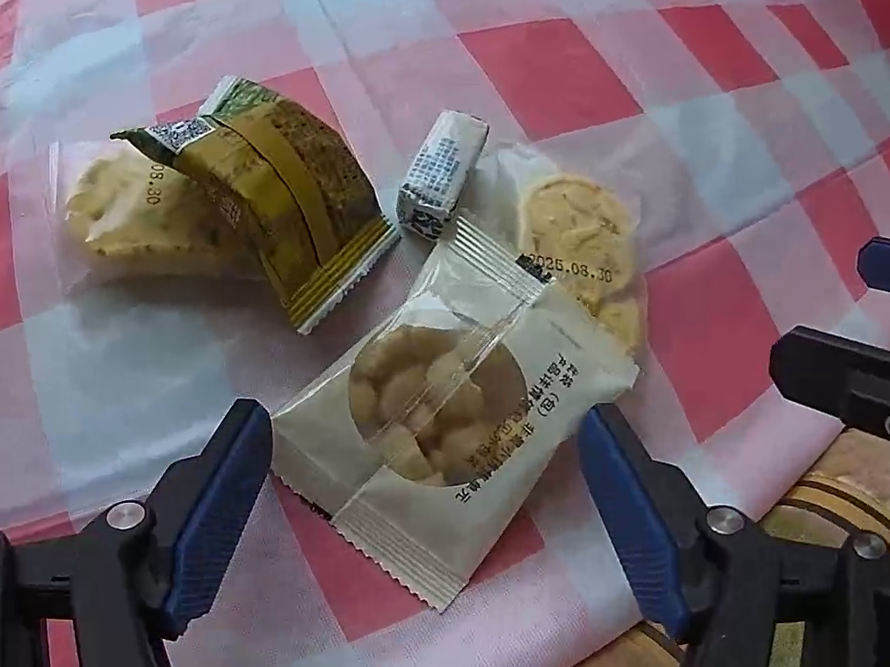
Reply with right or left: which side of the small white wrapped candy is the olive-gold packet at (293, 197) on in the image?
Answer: left
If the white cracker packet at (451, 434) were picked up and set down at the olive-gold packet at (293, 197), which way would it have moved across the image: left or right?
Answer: left
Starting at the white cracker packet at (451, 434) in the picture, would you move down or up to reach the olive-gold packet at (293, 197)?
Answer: up
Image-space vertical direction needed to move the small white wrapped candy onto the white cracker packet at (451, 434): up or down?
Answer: down
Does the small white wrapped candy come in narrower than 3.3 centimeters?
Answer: Yes.
